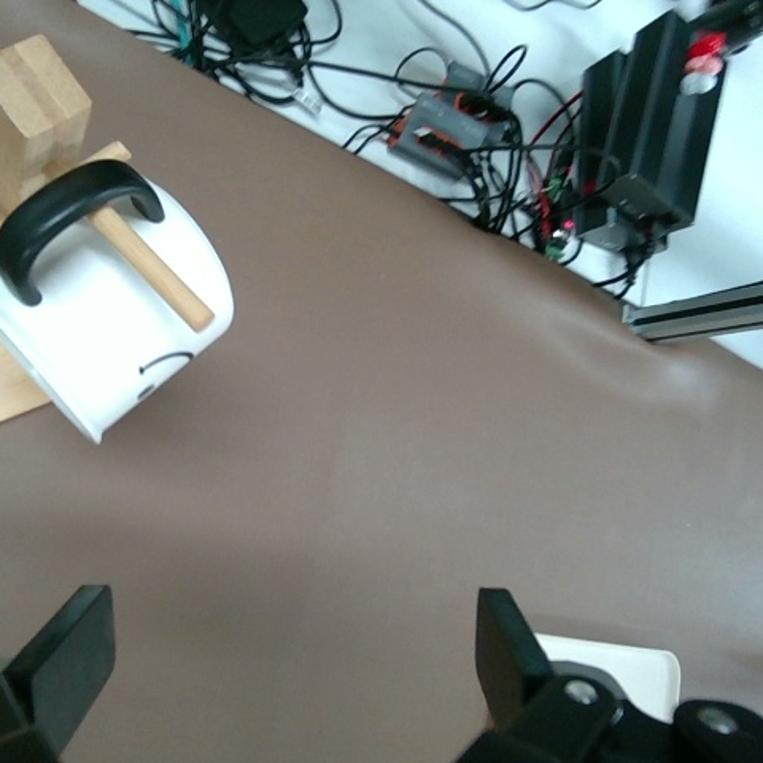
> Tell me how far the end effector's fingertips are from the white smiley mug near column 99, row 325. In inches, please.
Approximately 5.5 inches.
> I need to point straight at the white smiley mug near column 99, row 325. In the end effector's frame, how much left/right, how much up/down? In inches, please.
3.2 inches to the left / 3.1 inches up.
